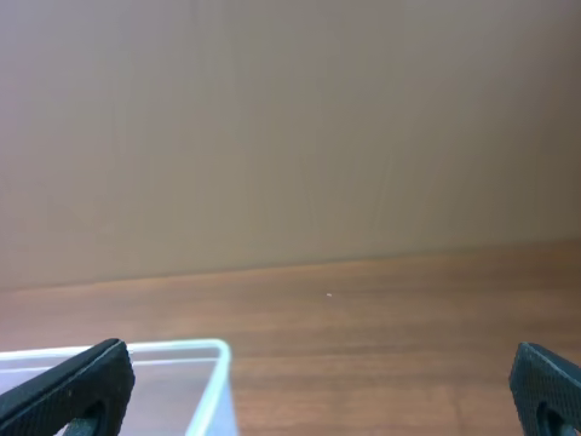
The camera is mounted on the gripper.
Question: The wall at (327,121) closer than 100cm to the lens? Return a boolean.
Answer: True

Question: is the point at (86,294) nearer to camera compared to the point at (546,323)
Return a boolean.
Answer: False

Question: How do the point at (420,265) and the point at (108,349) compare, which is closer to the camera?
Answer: point at (108,349)

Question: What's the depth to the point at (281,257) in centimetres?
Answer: 67.1

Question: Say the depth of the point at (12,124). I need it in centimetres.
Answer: 66.1

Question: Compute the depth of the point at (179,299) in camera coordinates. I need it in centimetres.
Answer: 61.4

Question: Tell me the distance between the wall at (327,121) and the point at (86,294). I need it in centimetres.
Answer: 49.5

